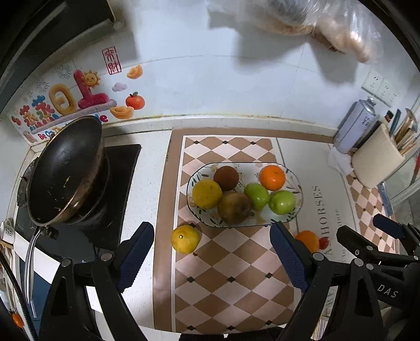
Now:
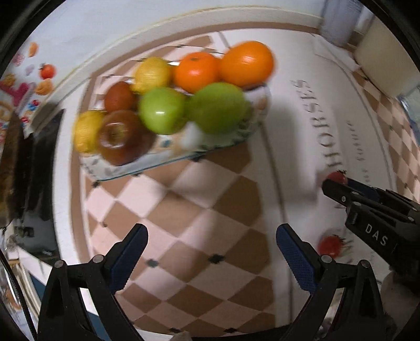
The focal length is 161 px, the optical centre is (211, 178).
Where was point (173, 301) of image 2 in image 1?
[238, 305]
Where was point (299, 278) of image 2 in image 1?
on the gripper
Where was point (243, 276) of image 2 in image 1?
[280, 285]
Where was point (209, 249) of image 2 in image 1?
[266, 270]
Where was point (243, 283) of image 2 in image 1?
[280, 289]
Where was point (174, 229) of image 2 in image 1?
[249, 259]
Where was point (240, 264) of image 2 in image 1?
[279, 278]
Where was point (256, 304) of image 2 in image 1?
[284, 303]
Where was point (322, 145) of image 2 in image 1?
[321, 223]
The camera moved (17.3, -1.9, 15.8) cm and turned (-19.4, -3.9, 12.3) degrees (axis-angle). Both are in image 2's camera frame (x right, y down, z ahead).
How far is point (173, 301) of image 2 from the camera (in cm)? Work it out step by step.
Match in image 1: (238, 305)
Lens distortion: too large to triangulate
Depth by eye ≈ 16.5 cm
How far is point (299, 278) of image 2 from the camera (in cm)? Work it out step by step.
Match in image 1: it moves with the camera, so can't triangulate
Depth by eye ≈ 6.7 cm
